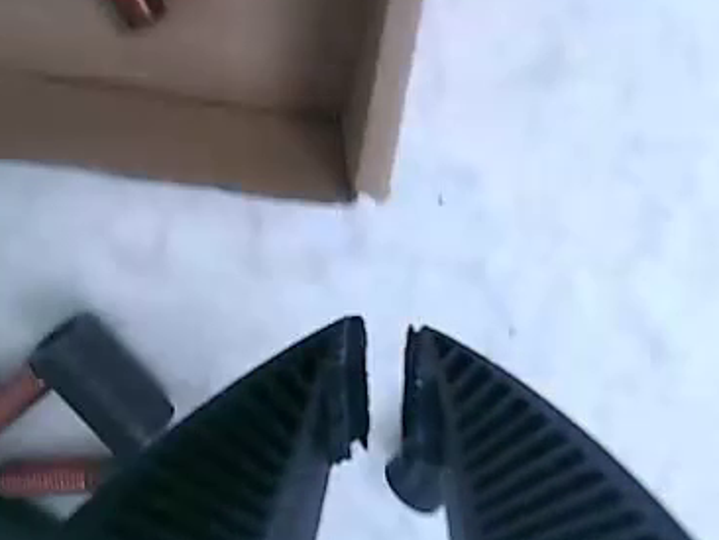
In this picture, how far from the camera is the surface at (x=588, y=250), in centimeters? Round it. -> 20 centimeters.
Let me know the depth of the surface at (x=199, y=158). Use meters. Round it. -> 0.16 meters.
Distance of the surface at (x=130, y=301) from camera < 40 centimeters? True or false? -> True.
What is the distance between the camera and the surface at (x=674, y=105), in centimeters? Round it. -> 18 centimeters.
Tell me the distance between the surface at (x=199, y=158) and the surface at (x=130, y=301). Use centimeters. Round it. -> 7 centimeters.
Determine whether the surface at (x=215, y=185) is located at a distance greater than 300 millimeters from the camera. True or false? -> False.
